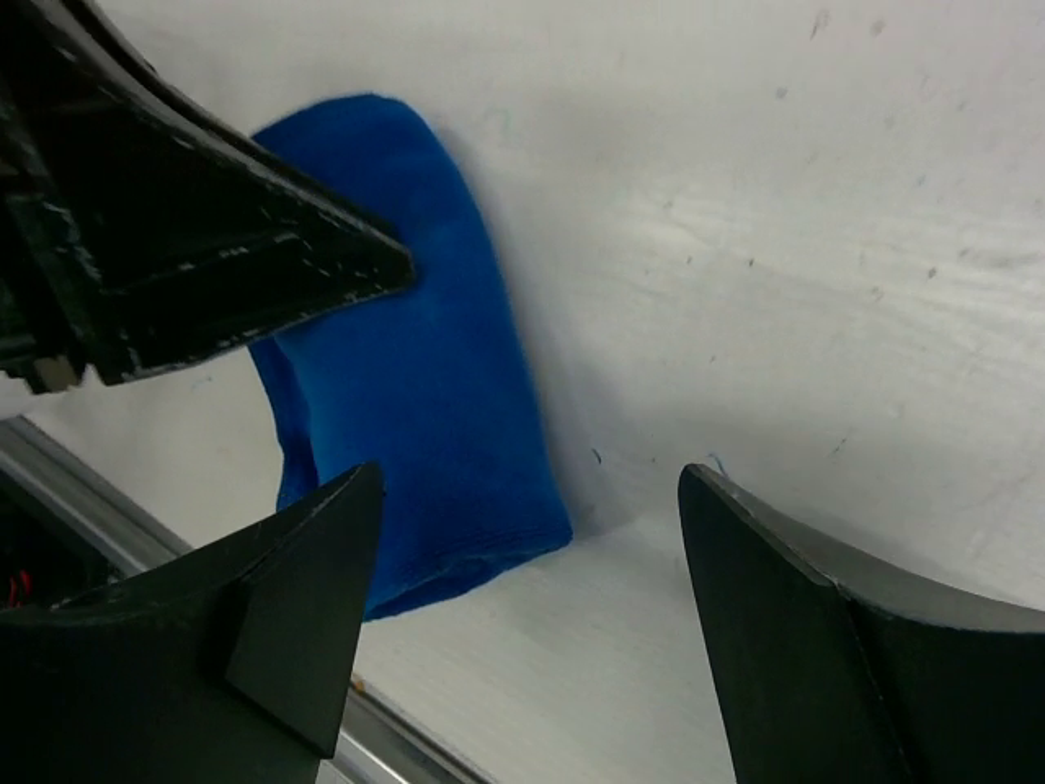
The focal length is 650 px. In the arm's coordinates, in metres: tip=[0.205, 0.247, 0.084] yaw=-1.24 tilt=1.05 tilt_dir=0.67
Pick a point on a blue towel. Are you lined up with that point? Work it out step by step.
Blue towel: pixel (412, 383)
Where the gripper would land if lowered vertically: (634, 472)
Error right in the image ≈ -0.048 m
Error up in the image ≈ 0.027 m
Image right, in the arm's axes = (cos(yaw), sin(yaw)) = (cos(-1.24), sin(-1.24)) = (0.325, -0.946)
Image up, in the arm's axes = (-sin(yaw), cos(yaw)) = (0.946, 0.325)
Move = error right × image right + error up × image up = -0.048 × (0.325, -0.946) + 0.027 × (0.946, 0.325) = (0.010, 0.054) m
Goal = tip + move = (0.205, 0.247) + (0.010, 0.054) = (0.215, 0.301) m
Distance to move = √(0.010² + 0.054²) = 0.055 m
Lined up (within 0.02 m)? 0.055 ≥ 0.02, so no
